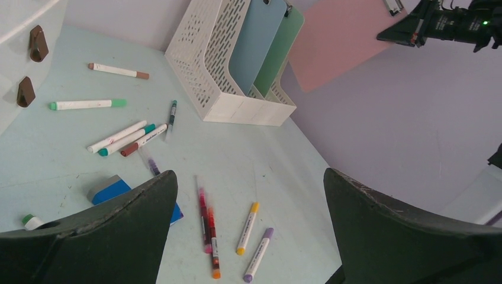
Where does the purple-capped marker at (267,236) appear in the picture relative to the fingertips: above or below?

below

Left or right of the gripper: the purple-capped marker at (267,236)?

right

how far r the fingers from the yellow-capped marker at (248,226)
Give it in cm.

approximately 33.3 centimetres

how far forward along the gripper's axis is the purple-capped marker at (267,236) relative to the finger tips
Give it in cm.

approximately 8.3 centimetres

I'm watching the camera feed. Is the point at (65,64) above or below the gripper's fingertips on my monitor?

above

